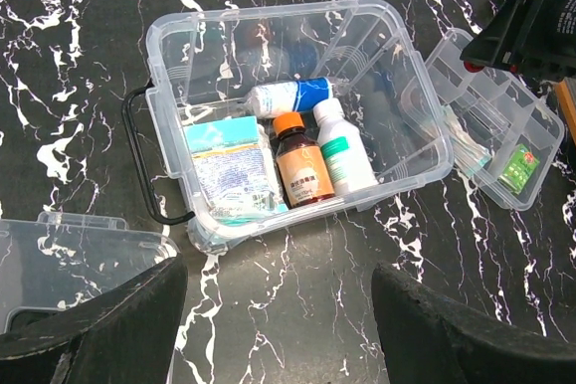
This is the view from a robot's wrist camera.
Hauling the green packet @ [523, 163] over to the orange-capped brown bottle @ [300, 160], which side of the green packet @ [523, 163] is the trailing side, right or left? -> Right
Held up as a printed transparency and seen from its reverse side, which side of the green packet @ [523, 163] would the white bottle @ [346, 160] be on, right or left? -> Right
